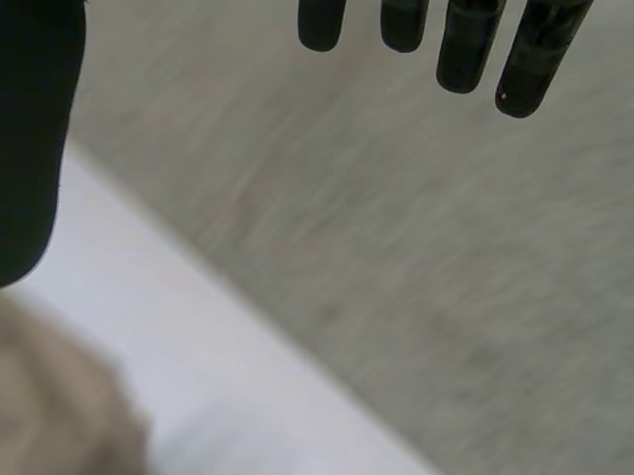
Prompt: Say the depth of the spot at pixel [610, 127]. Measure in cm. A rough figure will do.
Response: Roughly 58 centimeters.

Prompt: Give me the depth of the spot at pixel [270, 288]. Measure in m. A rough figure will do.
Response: That's 0.73 meters.

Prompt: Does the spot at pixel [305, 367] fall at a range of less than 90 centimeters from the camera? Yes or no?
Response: Yes

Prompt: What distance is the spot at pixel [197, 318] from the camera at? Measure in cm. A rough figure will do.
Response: Roughly 63 centimeters.

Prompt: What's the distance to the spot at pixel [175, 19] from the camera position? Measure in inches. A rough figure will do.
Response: Looks like 29 inches.

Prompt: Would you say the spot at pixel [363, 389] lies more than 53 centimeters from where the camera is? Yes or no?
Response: Yes

